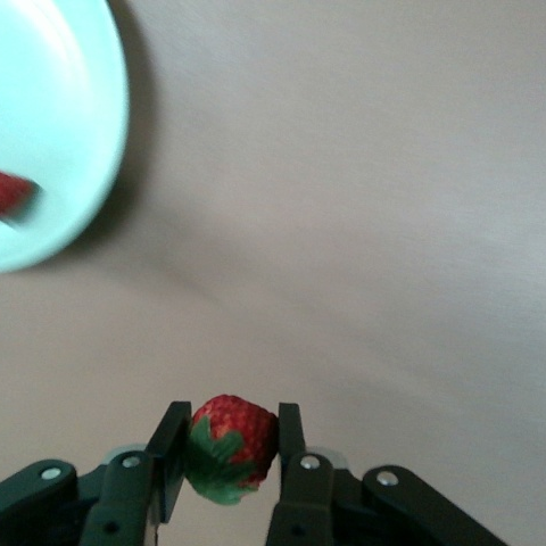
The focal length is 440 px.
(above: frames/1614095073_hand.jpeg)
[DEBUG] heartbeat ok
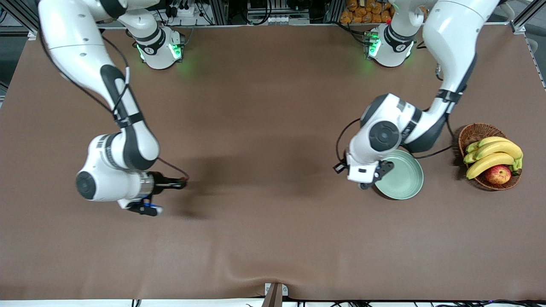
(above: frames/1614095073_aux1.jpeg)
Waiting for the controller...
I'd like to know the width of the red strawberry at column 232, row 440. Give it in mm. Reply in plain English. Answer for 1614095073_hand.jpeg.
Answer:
A gripper closing on the red strawberry at column 232, row 440 needs an opening of about 27 millimeters.
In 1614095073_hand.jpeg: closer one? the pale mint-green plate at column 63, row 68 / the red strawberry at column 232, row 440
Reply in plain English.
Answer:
Between the pale mint-green plate at column 63, row 68 and the red strawberry at column 232, row 440, the one closer to the camera is the red strawberry.
